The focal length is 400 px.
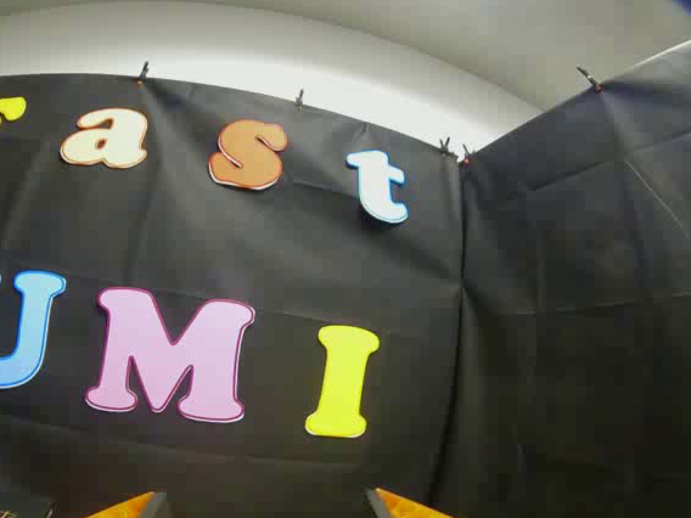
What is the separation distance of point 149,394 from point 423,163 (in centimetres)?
111.5

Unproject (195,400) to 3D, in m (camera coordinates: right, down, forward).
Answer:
(-0.317, 0.341, 0.754)

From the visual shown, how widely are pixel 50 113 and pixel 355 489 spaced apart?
1419mm

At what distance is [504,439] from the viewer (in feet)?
2.730

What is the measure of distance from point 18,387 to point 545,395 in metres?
1.181

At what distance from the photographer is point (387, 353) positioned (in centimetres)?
99.0

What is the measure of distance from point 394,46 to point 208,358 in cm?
210.7

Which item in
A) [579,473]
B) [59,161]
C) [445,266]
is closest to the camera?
[579,473]

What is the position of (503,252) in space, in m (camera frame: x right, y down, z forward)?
(0.442, -0.038, 1.065)

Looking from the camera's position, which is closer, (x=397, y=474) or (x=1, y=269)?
(x=1, y=269)

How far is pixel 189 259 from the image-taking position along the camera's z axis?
85.2 cm

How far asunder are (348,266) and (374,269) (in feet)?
0.249

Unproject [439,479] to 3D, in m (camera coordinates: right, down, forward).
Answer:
(0.296, 0.681, 0.936)

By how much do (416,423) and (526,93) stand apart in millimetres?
2430

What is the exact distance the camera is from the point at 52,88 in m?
0.845

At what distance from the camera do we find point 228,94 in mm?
1075

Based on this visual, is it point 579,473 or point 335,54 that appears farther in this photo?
point 335,54

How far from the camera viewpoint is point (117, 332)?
0.731m

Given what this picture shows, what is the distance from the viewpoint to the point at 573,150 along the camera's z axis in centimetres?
90.2

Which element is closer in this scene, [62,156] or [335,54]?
[62,156]

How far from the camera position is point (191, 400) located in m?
0.751

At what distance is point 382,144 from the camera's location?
1241 mm

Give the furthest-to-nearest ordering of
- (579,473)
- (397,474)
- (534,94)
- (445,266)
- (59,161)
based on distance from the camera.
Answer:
(534,94) > (445,266) > (397,474) > (59,161) > (579,473)
